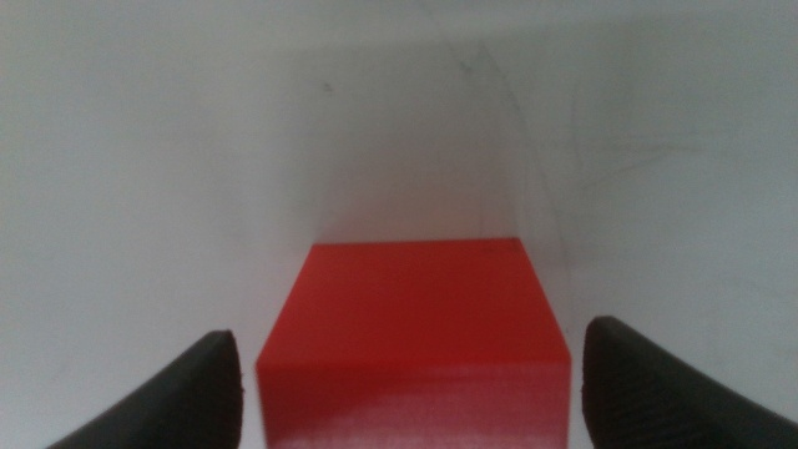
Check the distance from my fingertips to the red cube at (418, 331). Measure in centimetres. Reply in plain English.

Roughly 1.6 cm.

